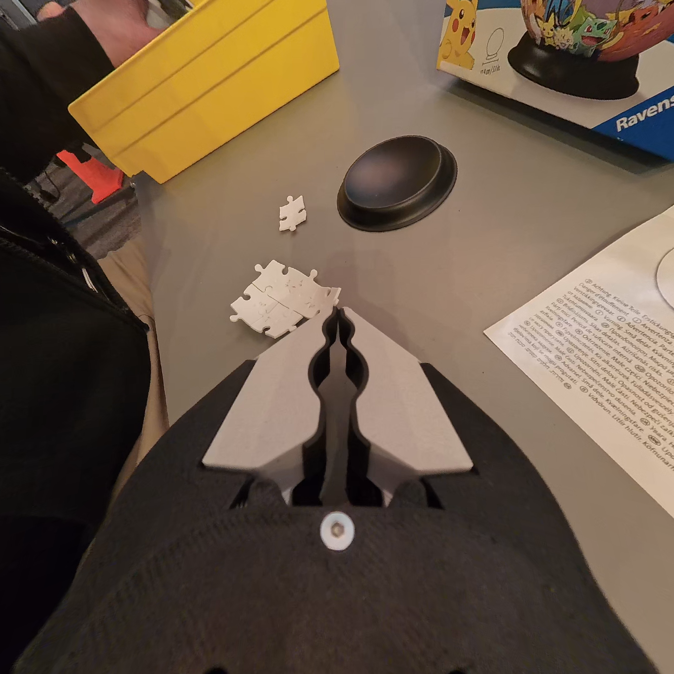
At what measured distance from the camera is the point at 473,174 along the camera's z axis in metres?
0.196

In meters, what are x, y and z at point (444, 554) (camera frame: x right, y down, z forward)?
(0.018, 0.036, 0.047)

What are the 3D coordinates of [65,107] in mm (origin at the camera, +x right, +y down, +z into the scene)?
(-273, -230, 284)

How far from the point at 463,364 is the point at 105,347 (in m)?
0.267

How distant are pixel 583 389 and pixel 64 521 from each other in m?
0.301

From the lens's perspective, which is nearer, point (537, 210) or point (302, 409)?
point (302, 409)

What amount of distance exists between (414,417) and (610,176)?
0.634ft

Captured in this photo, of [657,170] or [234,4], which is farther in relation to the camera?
[234,4]

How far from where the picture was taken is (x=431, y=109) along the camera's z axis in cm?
23.9

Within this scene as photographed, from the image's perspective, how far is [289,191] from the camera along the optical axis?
267mm

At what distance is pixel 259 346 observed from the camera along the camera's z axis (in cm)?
20.4

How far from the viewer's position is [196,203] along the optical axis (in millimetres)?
321

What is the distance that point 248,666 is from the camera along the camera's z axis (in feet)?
0.120

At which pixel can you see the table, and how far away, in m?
[474,291], 0.162 m

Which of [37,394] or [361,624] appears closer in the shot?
[361,624]

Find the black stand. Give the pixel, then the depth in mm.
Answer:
(395, 182), 203 mm

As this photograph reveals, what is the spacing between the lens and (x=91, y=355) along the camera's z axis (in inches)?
8.59

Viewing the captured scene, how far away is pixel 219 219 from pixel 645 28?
0.307m

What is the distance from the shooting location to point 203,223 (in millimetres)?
298
